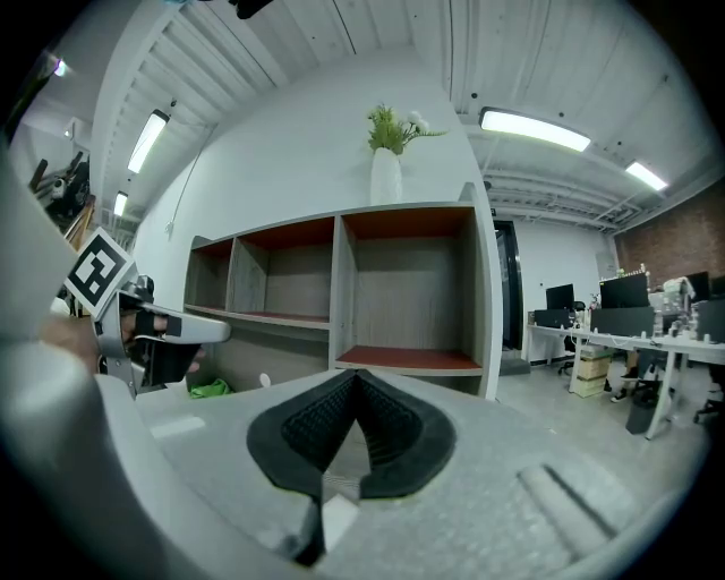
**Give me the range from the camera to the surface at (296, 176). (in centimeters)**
about 53.0 cm

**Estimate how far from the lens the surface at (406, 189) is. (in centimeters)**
about 41.7 cm

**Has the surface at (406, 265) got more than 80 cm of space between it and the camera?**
no

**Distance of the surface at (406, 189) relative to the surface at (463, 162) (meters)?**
about 0.198 m

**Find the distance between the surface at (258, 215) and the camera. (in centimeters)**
about 55.4 cm

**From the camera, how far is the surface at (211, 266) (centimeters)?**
about 55.7 cm

